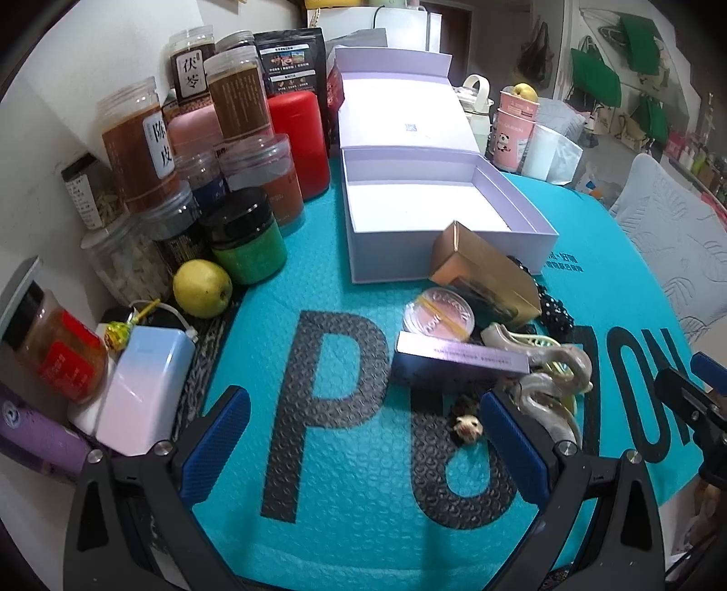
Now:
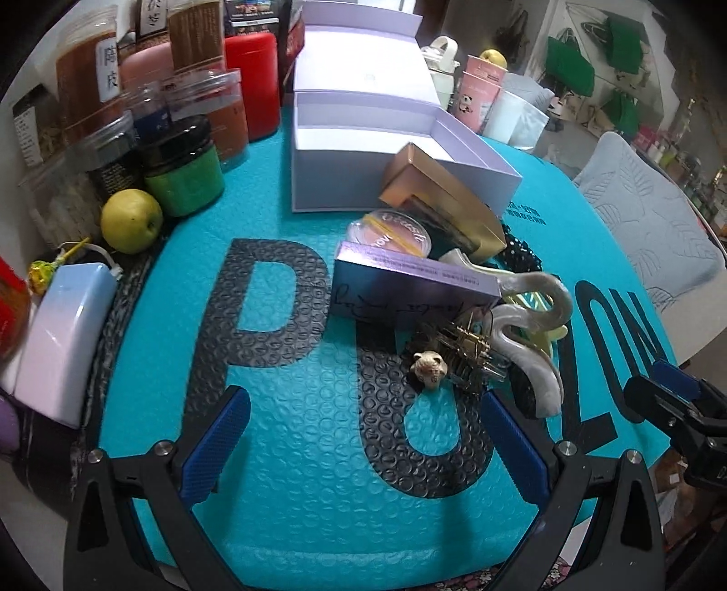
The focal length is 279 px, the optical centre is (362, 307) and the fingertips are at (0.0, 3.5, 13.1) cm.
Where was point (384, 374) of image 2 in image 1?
[432, 433]
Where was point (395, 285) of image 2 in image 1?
[443, 367]
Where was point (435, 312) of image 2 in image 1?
[475, 385]
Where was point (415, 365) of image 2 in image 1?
[457, 427]
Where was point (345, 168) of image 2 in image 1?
[398, 246]
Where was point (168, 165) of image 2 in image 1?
[235, 241]
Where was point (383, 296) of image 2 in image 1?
[433, 374]
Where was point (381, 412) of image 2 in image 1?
[428, 463]
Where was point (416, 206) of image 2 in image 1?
[462, 283]
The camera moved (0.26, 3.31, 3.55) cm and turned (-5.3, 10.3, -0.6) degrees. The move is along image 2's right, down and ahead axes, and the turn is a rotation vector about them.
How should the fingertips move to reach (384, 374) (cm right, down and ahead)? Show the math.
Match in image 1: (432, 433)
Lens distortion: too large to triangulate
Depth ≈ 15.4 cm
Right of the camera = (x - centre x) × depth / focal length = (384 - 362) × 15.4 / 279 = 1.2 cm
Down from the camera = (y - centre y) × depth / focal length = (374 - 307) × 15.4 / 279 = 3.7 cm
Offset = (right, down, depth) - fingertips = (1.2, 3.7, 15.4) - (0.0, 3.5, 13.1) = (1.2, 0.2, 2.3) cm
Between the fingers? no
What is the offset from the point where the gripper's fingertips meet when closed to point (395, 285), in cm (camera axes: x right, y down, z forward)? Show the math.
Match in image 1: (443, 367)
Lens distortion: small
Corrected for the turn = (443, 367) rotated by (5.3, -10.3, 0.6) degrees = (389, 339)
Disparity in y = 339 - 285 = 54 px
Pixels from centre = 339 - 307 = 32 px
Depth = (focal length × move down - pixels from centre × move ahead) / disparity = (279 × 3.31 - 32 × 3.55) / 54 = (923.49 - 113.6) / 54 = 809.89 / 54 = 15.0 cm
Right of the camera = (x - centre x) × depth / focal length = (395 - 362) × 15.0 / 279 = 1.8 cm
Down from the camera = (y - centre y) × depth / focal length = (285 - 307) × 15.0 / 279 = -1.2 cm
Offset = (right, down, depth) - fingertips = (1.8, -1.2, 15.0) - (0.0, 3.5, 13.1) = (1.8, -4.7, 1.9) cm
Between the fingers? no
